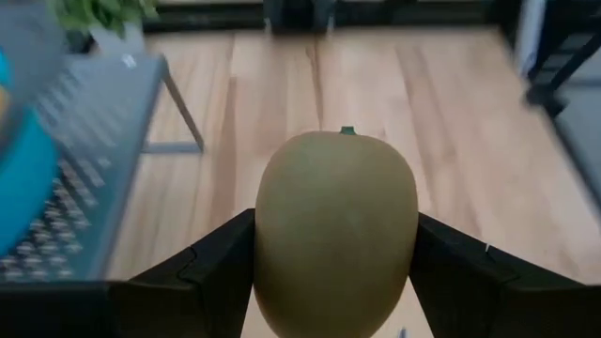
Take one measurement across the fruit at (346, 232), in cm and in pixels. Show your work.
Actual span ~ 4.6 cm
Opposite edges: (255, 232), (415, 232)
Apparent span = 415 - 255 = 160 px
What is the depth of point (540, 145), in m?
0.42
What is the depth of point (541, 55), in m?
0.58
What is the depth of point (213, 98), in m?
0.46
